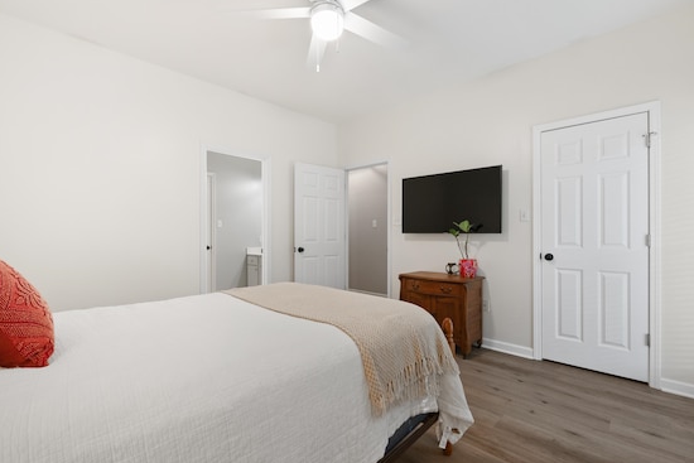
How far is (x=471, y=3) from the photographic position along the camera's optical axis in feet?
7.38

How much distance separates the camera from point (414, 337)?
1518mm

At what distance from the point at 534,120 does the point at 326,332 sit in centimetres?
284

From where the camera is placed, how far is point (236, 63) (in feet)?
10.2

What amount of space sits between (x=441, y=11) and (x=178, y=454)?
2.79 metres

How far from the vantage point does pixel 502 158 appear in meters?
3.24

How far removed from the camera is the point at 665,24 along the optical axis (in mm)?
2398

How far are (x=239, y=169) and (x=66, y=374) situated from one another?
190 inches

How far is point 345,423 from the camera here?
118 cm

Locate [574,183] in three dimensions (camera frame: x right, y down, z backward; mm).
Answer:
(1927, -405, -2801)

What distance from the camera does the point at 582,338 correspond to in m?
2.77

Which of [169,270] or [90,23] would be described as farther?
[169,270]

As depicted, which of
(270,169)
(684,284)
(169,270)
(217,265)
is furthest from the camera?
(217,265)

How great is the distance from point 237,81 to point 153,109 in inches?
33.7

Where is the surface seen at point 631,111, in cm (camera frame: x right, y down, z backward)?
(217, -91, -252)

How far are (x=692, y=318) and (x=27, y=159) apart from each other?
4.93 metres

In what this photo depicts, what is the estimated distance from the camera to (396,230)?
4.15 meters

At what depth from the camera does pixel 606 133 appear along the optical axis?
2.64m

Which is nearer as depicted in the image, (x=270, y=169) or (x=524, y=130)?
(x=524, y=130)

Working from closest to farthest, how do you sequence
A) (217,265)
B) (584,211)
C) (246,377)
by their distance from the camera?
(246,377) < (584,211) < (217,265)

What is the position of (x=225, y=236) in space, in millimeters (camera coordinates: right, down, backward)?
(-1941, 80, -5391)

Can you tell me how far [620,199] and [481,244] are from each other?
1.17 meters

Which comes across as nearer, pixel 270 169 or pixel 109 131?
pixel 109 131
